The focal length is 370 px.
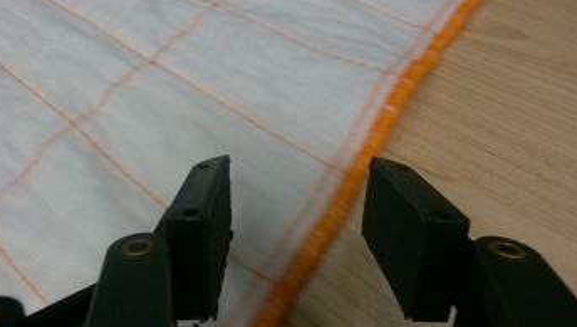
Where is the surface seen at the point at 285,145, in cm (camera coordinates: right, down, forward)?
(-0.1, -0.7, 13.6)

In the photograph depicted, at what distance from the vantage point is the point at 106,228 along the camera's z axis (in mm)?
114

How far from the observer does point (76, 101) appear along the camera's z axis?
14.0cm

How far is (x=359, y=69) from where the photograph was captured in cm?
15.9

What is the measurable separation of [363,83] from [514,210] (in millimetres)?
72

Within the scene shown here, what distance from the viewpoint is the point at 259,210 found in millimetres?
121

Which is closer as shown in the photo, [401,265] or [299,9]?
[401,265]

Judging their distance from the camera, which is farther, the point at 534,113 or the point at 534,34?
the point at 534,34

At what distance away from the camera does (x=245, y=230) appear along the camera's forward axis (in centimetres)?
11.7

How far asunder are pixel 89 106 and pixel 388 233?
0.121 m

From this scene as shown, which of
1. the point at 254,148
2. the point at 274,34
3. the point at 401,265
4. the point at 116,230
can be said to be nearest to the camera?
the point at 401,265

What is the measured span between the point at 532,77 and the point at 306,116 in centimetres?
10.1

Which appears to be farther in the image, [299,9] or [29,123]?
[299,9]

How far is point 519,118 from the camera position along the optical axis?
150 millimetres

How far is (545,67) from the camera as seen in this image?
0.547 ft

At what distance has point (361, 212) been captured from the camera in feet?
0.406

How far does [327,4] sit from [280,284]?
137mm

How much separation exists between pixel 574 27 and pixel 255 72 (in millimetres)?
153

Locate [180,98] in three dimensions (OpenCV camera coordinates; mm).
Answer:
(-43, -26, 144)

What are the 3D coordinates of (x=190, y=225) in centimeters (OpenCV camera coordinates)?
(-1.8, 1.2, 6.7)

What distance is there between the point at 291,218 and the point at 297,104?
0.049 meters

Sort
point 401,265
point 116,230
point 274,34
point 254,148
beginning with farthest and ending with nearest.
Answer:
point 274,34 → point 254,148 → point 116,230 → point 401,265

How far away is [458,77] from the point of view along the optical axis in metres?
0.160
